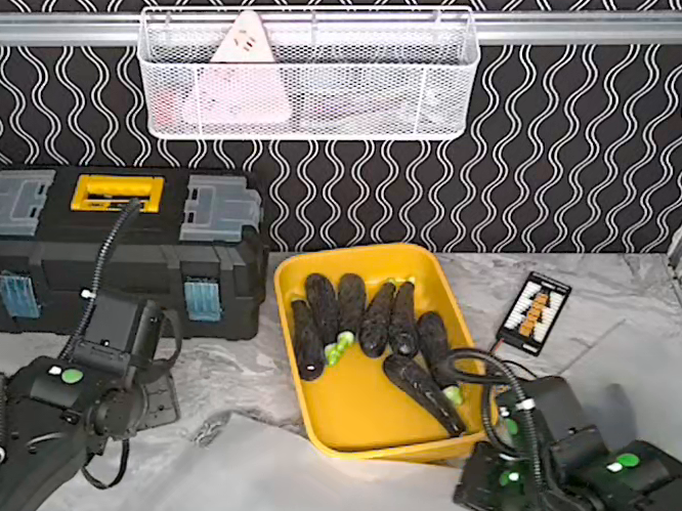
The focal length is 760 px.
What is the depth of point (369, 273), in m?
1.168
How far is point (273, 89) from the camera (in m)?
0.890
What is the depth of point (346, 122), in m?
0.918
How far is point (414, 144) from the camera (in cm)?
111.5
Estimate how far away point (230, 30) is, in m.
0.899
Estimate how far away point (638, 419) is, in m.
1.009
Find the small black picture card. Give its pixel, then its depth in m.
(534, 315), 1.132 m
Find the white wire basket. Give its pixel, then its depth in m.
(240, 72), 0.937 m
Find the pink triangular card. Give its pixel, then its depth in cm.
(243, 84), 88.0 cm
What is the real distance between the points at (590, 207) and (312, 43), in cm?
53.4
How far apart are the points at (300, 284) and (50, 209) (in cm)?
37.4
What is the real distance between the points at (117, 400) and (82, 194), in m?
0.540
